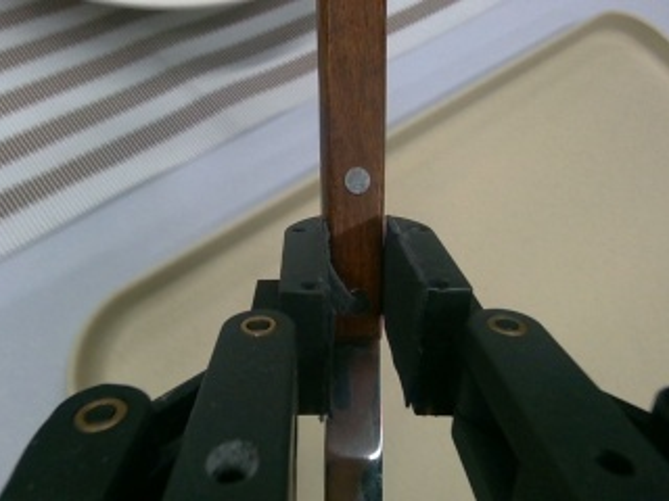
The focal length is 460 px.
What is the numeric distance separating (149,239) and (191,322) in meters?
0.040

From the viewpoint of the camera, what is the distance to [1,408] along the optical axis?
0.476 ft

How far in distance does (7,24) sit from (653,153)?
0.344 meters

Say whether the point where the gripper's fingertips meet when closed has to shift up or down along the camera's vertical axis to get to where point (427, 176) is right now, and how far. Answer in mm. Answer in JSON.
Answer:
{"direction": "up", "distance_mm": 38}

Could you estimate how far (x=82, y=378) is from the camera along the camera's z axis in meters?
0.145

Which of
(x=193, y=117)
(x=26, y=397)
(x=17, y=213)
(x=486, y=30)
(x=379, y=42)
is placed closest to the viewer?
(x=379, y=42)

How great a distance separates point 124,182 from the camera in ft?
0.612

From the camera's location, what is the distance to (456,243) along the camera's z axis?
210 millimetres

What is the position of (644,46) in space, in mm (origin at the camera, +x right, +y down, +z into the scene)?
(198, -130, 299)

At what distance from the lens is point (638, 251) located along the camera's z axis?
23.6 centimetres

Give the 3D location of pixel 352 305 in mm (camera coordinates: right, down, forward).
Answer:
(4, 13, 103)

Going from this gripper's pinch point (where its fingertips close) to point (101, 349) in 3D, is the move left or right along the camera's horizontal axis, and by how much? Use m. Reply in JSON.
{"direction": "left", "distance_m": 0.085}

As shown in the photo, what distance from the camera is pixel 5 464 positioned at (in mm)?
139

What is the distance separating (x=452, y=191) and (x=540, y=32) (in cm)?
15.0

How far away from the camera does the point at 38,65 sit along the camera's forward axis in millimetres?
198

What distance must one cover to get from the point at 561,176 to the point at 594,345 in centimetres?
8.9

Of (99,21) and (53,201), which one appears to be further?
(99,21)

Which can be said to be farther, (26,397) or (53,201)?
(53,201)

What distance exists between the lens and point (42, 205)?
174mm

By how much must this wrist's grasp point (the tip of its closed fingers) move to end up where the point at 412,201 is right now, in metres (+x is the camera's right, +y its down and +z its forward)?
(0.033, -0.025, 0.102)

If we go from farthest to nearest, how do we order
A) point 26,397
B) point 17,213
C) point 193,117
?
1. point 193,117
2. point 17,213
3. point 26,397

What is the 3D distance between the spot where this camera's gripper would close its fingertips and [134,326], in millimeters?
94

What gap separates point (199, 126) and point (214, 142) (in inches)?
0.44

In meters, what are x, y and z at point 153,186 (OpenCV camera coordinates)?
(-0.077, -0.027, 0.189)

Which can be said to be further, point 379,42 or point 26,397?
point 26,397

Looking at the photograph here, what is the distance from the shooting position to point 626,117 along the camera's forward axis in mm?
273

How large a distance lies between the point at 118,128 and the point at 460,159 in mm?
163
